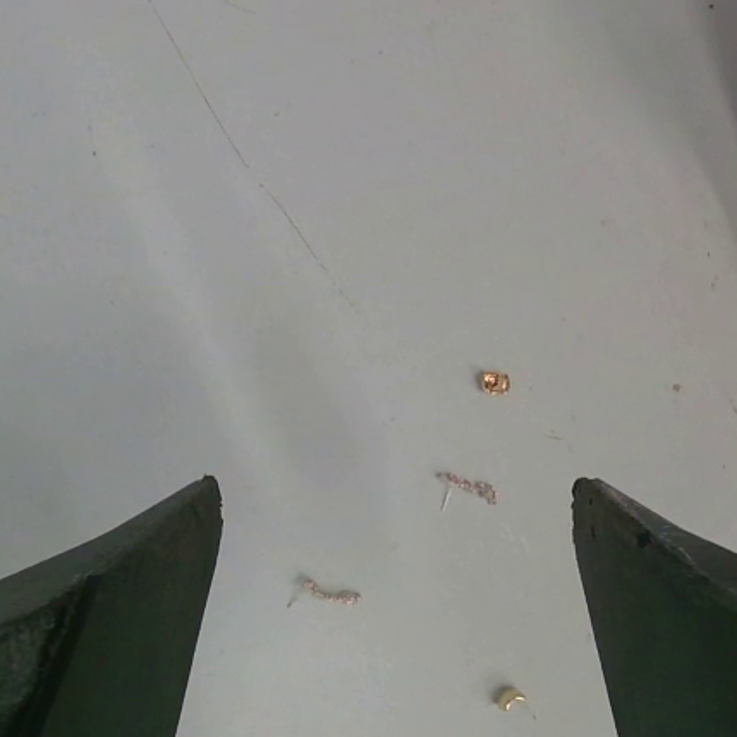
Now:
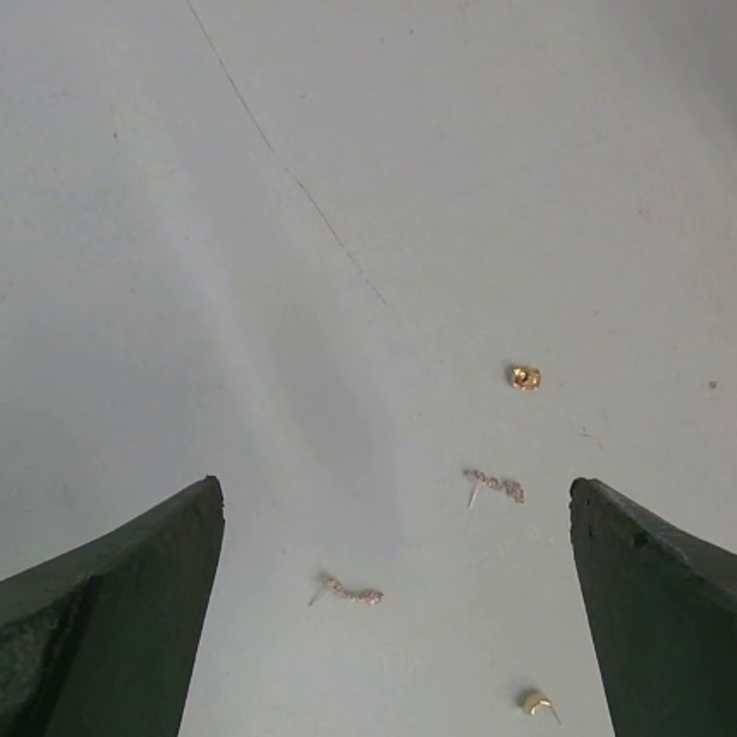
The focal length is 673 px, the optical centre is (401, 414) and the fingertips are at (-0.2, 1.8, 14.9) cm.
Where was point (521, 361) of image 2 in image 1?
[491, 367]
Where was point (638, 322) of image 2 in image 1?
[603, 328]
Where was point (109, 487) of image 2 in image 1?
[87, 494]
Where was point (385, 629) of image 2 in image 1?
[363, 629]
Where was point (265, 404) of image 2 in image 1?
[242, 411]
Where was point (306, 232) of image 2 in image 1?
[281, 245]
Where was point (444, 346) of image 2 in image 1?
[415, 353]
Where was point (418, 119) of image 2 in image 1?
[389, 135]
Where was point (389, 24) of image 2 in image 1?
[360, 45]
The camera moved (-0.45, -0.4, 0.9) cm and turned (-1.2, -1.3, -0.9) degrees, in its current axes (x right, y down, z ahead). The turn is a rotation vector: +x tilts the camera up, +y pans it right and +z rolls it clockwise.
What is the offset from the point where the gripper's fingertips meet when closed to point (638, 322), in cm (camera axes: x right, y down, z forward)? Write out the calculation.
Same point in image 1: (603, 328)
Lens distortion: small
With the camera's turn undone = (603, 328) rotated by (1.2, 1.3, 0.9) degrees = (622, 316)
Shift in x = 622 - 638 = -16 px
Pixels from centre = 622 - 401 = 221 px
Depth = (focal length * move right - pixels from centre * move ahead) / shift = (673 * (-0.45) - 221 * 0.9) / (-16) = (-302.85 - 198.9) / (-16) = -501.75 / (-16) = 31.4 cm
Right of the camera = (x - centre x) * depth / focal length = (638 - 401) * 31.4 / 673 = 11.1 cm
Down from the camera = (y - centre y) * depth / focal length = (322 - 414) * 31.4 / 673 = -4.3 cm
From the fingertips = (right, down, depth) - fingertips = (11.1, -4.3, 31.4) - (-0.2, 1.8, 14.9) = (11.3, -6.1, 16.5) cm
If I closed now, would that point be between the fingertips? no
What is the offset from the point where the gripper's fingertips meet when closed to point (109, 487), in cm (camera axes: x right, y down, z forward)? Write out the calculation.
Same point in image 1: (87, 494)
Lens distortion: small
With the camera's turn undone = (87, 494) rotated by (1.2, 1.3, 0.9) degrees = (105, 474)
Shift in y = 474 - 487 = -13 px
Pixels from centre = 474 - 414 = 60 px
Depth = (focal length * move down - pixels from centre * move ahead) / shift = (673 * (-0.4) - 60 * 0.9) / (-13) = (-269.2 - 54) / (-13) = -323.2 / (-13) = 24.9 cm
Right of the camera = (x - centre x) * depth / focal length = (109 - 401) * 24.9 / 673 = -10.8 cm
Down from the camera = (y - centre y) * depth / focal length = (487 - 414) * 24.9 / 673 = 2.7 cm
From the fingertips = (right, down, depth) - fingertips = (-10.8, 2.7, 24.9) - (-0.2, 1.8, 14.9) = (-10.6, 0.9, 10.0) cm
If I closed now, would that point be between the fingertips? no
